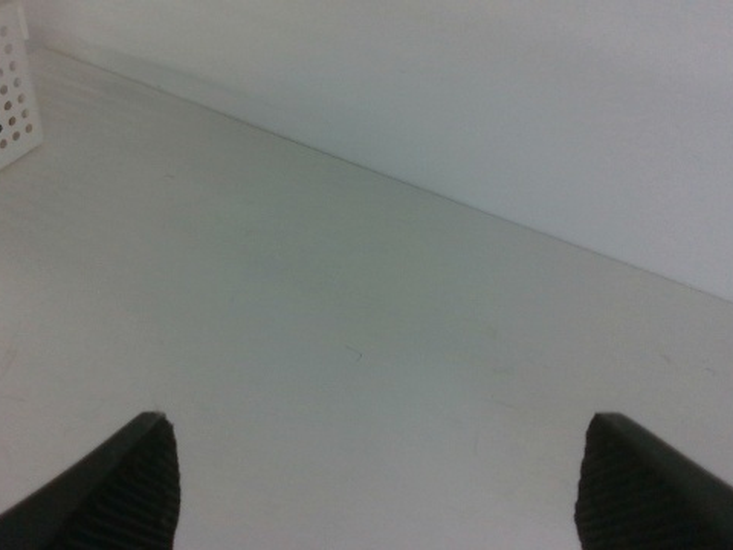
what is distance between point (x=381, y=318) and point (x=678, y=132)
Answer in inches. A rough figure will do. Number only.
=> 10
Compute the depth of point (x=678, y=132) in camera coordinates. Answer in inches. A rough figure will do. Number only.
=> 21
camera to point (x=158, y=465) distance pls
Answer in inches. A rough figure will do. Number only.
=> 4
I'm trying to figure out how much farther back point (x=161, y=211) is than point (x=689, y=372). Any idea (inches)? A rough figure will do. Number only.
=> 4
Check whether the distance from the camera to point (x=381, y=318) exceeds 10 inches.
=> yes
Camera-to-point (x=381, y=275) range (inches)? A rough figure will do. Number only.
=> 23
